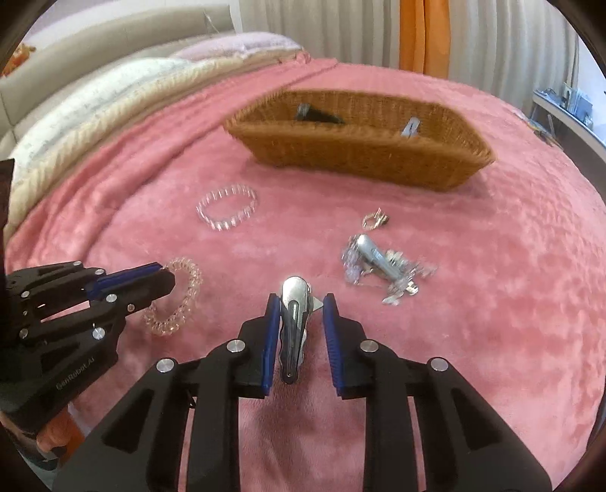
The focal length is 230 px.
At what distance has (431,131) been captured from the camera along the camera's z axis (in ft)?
0.915

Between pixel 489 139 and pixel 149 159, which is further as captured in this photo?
pixel 489 139

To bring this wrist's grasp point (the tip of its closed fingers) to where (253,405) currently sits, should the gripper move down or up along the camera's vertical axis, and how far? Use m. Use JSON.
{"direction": "down", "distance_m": 0.051}

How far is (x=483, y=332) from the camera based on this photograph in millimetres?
115

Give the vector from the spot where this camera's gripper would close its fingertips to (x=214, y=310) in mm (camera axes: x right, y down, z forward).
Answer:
(-60, 7, 16)

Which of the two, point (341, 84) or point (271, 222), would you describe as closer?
point (271, 222)

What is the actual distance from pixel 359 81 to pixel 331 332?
80.2cm

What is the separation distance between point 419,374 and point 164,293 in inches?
5.79

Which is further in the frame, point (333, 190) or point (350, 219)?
point (333, 190)

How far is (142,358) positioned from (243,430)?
8.6 cm

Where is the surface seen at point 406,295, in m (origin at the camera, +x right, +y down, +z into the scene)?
(0.069, 0.033, 0.142)

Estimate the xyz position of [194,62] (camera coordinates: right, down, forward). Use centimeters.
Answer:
(-34.5, -58.4, 50.8)

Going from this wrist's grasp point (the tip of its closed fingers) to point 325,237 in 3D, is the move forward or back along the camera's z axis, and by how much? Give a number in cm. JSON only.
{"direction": "forward", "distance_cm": 5.2}

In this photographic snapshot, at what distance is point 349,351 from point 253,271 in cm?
10.3

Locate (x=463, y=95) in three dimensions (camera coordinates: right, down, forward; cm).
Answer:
(66.1, -62.1, 63.4)

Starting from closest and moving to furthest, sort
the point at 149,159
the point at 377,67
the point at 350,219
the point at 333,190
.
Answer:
the point at 350,219
the point at 333,190
the point at 149,159
the point at 377,67

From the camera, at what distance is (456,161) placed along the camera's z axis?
0.162 metres

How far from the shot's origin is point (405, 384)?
6.1cm

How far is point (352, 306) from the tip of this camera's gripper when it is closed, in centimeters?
3.3

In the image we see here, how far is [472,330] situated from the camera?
0.118 metres

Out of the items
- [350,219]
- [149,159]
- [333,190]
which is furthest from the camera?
[149,159]

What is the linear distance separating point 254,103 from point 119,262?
25.5 cm

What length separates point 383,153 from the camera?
0.625 ft

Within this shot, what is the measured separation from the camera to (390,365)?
0.068 metres

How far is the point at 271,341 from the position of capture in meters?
0.083

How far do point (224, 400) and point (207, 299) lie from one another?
0.352 ft

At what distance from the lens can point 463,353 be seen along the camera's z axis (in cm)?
10.9
